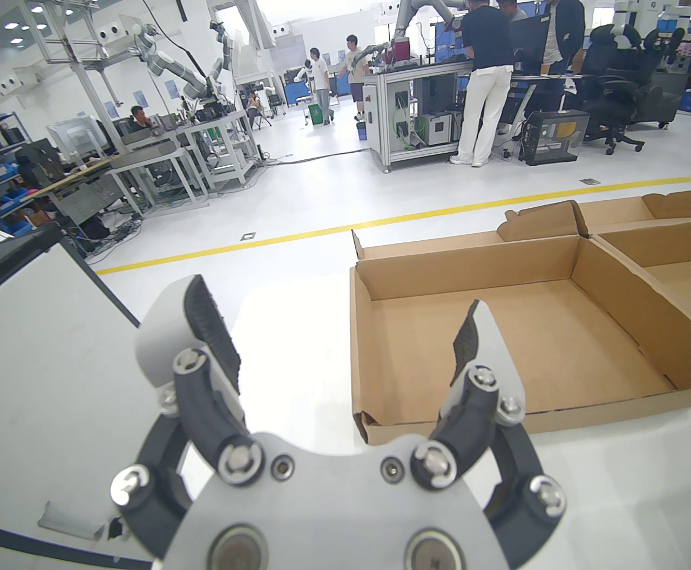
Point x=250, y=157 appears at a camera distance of 3.82 m.
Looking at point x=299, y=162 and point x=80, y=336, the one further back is point x=299, y=162.
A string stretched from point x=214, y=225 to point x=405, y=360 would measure 2.80 m.
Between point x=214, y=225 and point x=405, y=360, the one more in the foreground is point x=405, y=360.
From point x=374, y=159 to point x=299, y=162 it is 1.17 m.
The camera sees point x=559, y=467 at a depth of 0.20 m.
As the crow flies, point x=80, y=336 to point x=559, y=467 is 0.66 m.
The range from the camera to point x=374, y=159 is 3.29 m.
